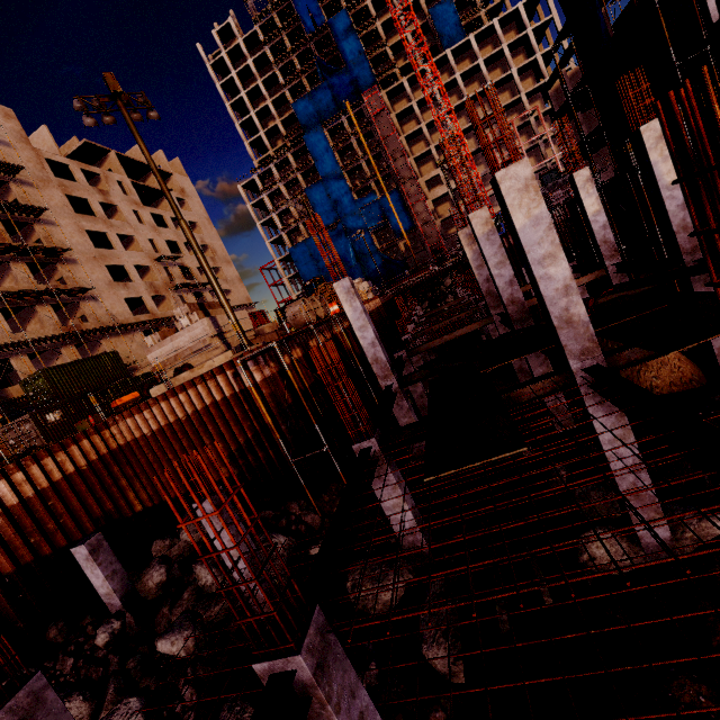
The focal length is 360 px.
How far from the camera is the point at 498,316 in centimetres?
1673

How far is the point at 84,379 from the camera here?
26781mm

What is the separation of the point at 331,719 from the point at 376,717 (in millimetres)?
961

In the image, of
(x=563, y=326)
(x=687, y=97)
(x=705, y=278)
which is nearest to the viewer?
(x=687, y=97)

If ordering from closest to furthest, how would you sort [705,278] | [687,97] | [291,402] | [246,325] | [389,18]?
1. [687,97]
2. [705,278]
3. [291,402]
4. [246,325]
5. [389,18]

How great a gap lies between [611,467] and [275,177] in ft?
244

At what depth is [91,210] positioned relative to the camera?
44031 mm

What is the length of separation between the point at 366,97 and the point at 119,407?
2462 inches

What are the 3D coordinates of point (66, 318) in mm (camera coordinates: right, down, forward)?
(-29281, -4103, 35969)

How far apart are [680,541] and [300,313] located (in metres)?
17.6

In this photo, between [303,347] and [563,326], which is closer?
[563,326]

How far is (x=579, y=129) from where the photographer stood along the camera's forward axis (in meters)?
34.0

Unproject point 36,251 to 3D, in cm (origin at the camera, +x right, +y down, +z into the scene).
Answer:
(-2864, -961, 3188)

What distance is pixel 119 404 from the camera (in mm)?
26969

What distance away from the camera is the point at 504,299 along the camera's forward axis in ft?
38.9

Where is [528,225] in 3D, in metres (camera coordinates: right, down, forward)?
(3.17, -2.53, 6.79)

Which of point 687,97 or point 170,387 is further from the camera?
point 170,387

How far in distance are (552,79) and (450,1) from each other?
41.8 m

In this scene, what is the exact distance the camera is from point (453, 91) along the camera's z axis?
64875mm

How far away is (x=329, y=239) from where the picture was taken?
12625 mm

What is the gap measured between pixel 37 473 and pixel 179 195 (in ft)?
188

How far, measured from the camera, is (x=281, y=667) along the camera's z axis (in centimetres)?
371

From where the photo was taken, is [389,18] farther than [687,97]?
Yes
